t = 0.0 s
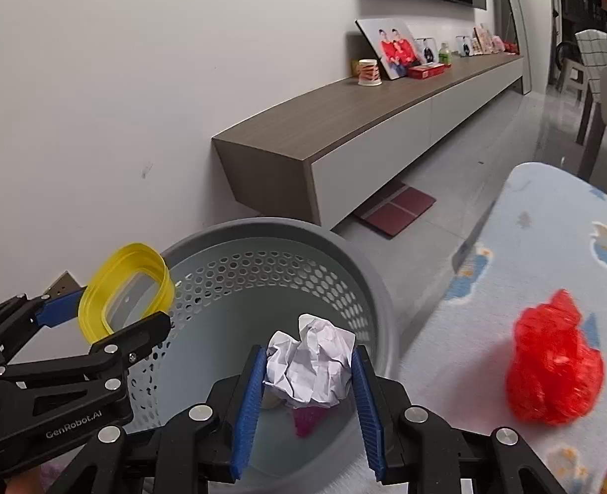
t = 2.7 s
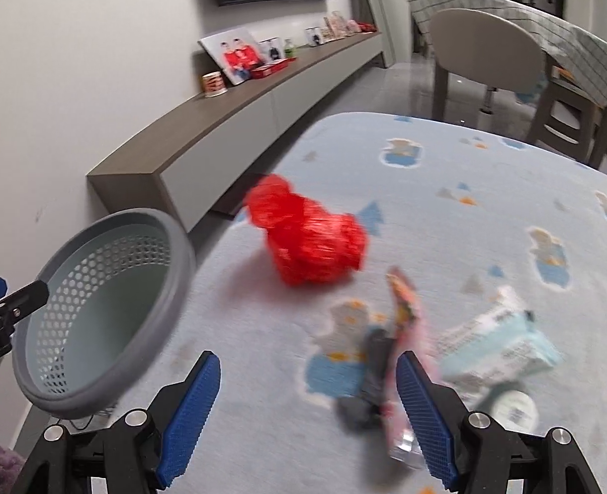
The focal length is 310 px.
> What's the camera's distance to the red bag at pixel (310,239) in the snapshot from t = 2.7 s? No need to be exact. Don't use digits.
twenty-three centimetres
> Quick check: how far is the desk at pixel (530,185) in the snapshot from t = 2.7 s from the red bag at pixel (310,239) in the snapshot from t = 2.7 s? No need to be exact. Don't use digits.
thirty-three centimetres
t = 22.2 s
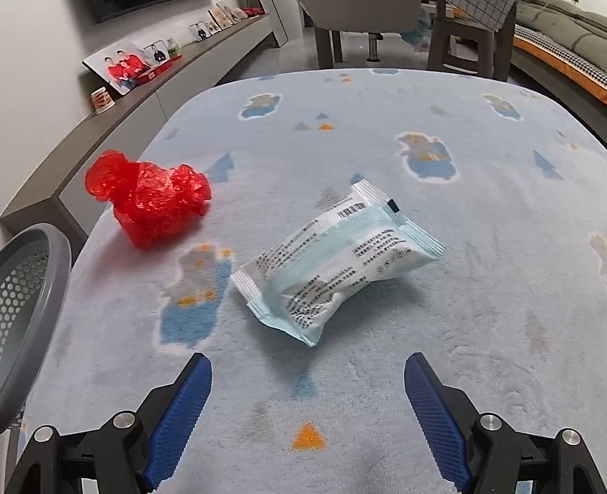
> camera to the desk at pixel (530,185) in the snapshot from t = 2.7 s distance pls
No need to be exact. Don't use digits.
thirty-three centimetres
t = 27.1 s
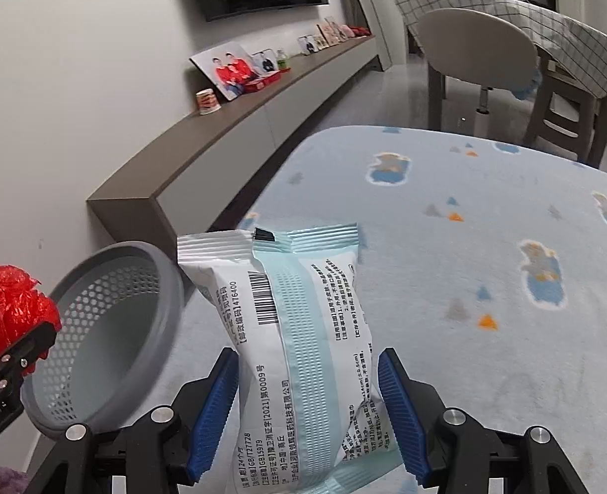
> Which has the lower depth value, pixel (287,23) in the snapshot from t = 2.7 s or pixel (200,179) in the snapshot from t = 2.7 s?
pixel (200,179) in the snapshot from t = 2.7 s
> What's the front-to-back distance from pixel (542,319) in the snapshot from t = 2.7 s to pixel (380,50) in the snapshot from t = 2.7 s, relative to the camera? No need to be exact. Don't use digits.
two hundred thirteen centimetres
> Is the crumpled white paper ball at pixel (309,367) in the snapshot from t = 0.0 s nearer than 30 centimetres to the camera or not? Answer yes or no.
yes
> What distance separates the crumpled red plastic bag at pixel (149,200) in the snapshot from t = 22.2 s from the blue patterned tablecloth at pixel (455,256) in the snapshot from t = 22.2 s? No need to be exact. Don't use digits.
twenty-two centimetres
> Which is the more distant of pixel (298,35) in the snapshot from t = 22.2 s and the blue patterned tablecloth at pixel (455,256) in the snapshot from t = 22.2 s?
pixel (298,35) in the snapshot from t = 22.2 s
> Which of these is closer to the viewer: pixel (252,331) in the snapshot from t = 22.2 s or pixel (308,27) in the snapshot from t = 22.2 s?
pixel (252,331) in the snapshot from t = 22.2 s
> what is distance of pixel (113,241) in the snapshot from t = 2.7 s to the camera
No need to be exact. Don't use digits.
thirty-seven centimetres
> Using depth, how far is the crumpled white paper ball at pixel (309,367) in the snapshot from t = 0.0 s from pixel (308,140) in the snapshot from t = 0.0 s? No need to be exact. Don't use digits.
fifty-five centimetres
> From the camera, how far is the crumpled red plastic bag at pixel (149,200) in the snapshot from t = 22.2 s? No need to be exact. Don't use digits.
twenty-one centimetres
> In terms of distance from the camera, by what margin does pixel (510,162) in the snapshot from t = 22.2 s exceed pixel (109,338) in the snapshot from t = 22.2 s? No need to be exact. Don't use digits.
eight centimetres
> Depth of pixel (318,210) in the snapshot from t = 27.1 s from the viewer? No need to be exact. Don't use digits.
thirty-five centimetres
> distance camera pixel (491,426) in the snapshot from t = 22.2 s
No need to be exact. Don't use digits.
six centimetres
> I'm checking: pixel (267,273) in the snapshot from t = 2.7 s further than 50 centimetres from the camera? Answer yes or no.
no
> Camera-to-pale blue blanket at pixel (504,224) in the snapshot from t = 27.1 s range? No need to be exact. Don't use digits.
twenty-nine centimetres
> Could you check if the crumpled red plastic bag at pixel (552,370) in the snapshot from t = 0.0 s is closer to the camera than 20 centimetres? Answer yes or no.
yes
